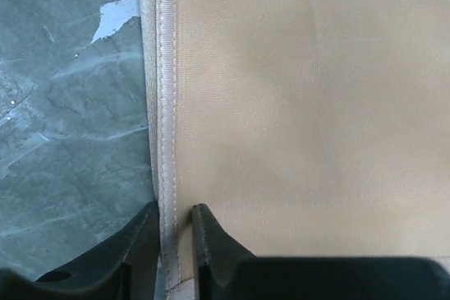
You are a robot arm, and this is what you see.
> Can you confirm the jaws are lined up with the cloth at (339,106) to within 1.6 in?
No.
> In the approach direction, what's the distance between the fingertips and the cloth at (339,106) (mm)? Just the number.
40
